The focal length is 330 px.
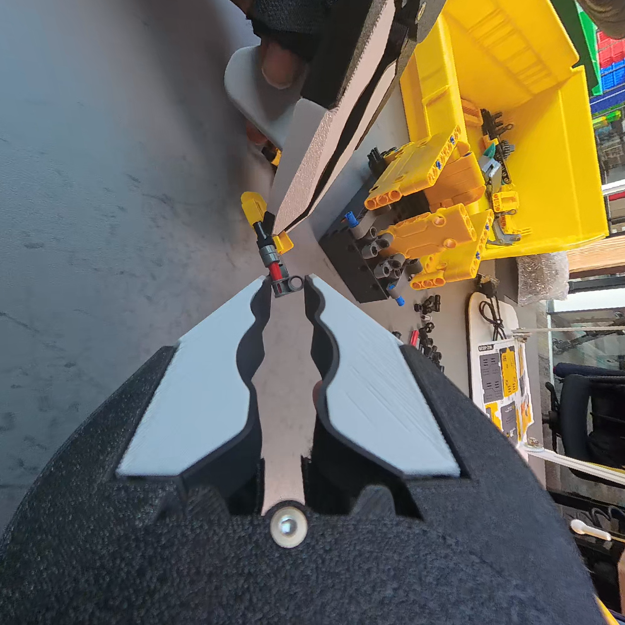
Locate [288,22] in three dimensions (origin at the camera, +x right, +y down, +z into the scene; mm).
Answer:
(-10, -105, 119)

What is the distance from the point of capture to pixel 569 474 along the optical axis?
2.966 metres

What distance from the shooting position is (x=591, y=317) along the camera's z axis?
12.194ft

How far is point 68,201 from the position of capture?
0.403ft

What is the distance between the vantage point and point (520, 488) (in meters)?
0.063

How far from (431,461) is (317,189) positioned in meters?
0.135

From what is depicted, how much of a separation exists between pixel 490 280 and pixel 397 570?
0.399 meters

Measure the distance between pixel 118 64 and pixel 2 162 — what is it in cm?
6.8

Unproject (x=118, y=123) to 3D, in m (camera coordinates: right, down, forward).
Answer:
(-0.084, -0.082, 0.138)

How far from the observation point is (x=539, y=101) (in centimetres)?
46.0

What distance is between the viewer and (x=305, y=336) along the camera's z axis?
0.671 feet

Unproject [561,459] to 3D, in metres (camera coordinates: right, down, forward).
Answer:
(0.272, 0.161, 0.389)

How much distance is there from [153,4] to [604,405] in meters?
2.644

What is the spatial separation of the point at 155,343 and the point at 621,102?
5.346 m

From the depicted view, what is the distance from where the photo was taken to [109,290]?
0.428 ft

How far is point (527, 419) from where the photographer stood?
1.592 feet

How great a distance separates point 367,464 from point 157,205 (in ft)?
0.456

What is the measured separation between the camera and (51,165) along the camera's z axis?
0.120 m
